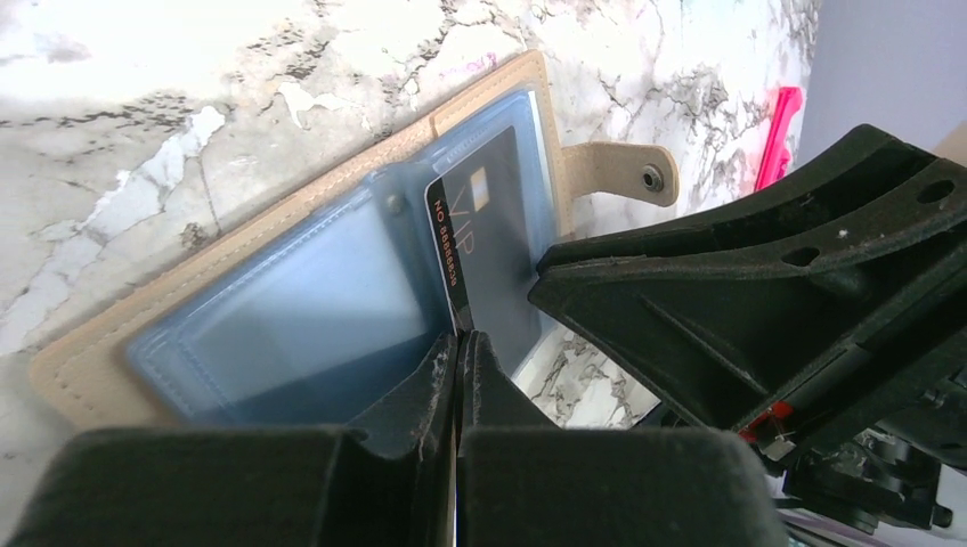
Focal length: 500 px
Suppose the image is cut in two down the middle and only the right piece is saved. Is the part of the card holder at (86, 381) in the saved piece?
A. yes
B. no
B
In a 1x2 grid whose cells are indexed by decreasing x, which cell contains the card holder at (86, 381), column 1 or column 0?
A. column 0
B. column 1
B
